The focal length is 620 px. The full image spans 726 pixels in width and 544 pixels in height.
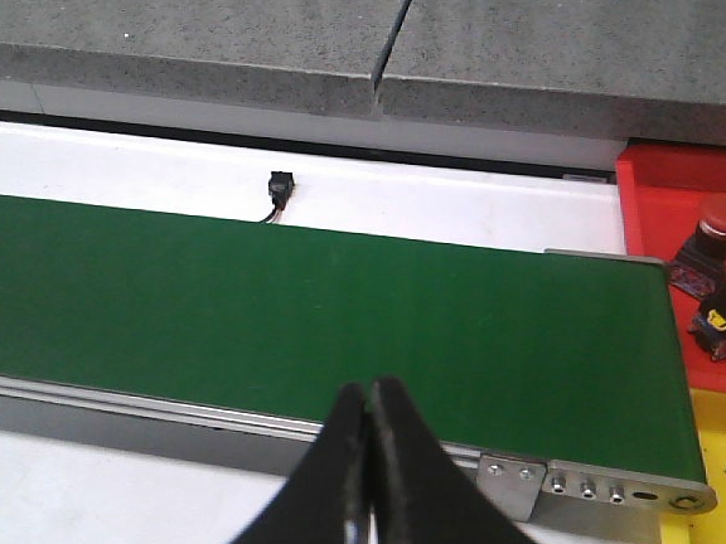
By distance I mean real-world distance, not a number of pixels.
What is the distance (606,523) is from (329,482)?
0.34 m

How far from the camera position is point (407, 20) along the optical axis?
59.7cm

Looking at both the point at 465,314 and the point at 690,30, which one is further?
the point at 690,30

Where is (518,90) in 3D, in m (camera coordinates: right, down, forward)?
(0.128, -0.150, 0.509)

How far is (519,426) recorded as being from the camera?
1.080ft

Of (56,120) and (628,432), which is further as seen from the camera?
(56,120)

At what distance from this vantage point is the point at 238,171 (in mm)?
596

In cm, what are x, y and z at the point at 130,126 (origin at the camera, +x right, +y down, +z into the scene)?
(-24.0, -15.0, 64.2)

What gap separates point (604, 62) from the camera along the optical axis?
53.1cm

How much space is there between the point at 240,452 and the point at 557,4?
20.22 inches

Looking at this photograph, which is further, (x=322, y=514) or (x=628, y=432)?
(x=628, y=432)

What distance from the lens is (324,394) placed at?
34.6 cm

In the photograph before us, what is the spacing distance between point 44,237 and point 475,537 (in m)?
0.44

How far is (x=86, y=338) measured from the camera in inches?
14.85

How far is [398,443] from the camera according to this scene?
0.09m

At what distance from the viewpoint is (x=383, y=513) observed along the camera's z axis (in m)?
0.09

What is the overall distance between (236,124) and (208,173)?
0.06m
